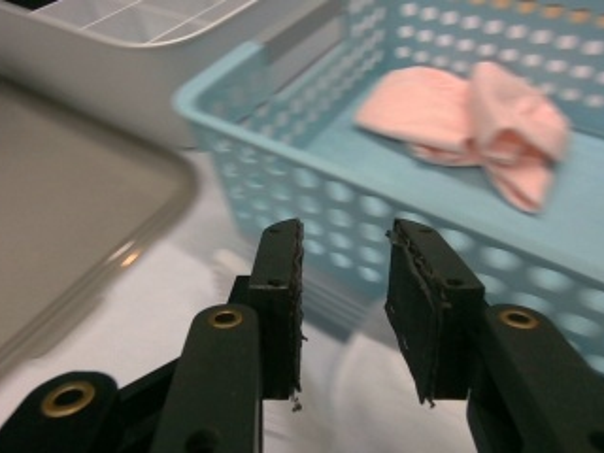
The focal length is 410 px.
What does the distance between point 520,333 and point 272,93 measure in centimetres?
19.1

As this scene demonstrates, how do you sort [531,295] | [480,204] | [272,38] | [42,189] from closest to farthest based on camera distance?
[531,295]
[272,38]
[480,204]
[42,189]

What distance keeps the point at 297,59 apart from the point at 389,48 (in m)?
0.115

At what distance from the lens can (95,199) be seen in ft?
0.847

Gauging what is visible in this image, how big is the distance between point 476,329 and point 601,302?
7.2 cm

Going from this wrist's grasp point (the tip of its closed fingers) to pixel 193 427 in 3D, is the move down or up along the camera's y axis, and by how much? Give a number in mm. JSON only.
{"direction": "down", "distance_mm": 17}

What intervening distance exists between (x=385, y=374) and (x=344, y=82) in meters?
0.197

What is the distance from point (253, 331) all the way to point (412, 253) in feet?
0.136

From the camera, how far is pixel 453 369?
7.6 cm

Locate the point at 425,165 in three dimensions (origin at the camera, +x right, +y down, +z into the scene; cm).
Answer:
(7.8, -3.9, 25.8)

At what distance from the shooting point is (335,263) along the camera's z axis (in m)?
0.195

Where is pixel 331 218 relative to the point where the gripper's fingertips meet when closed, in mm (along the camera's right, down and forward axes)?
(1, -10, 58)

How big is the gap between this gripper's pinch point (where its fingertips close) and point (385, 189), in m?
0.035

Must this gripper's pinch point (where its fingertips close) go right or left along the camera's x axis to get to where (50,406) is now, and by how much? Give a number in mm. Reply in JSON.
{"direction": "left", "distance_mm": 45}

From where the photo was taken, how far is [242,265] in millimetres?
220

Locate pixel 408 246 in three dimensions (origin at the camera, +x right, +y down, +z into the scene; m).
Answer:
(0.024, 0.005, 0.093)

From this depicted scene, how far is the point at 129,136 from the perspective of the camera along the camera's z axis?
0.296 metres

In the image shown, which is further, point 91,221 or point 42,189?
point 42,189

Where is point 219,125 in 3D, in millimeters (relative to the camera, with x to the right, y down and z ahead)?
(-33, -41, 166)

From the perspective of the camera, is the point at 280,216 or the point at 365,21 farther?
the point at 365,21

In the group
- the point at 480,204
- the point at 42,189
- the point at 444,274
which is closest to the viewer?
the point at 444,274

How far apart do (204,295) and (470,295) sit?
0.521 ft

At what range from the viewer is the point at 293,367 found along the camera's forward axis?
7.8cm

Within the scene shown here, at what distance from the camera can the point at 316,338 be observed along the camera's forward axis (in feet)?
0.621

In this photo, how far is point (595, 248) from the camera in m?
0.210

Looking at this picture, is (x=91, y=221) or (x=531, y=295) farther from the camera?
(x=91, y=221)

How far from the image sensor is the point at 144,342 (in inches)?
7.64
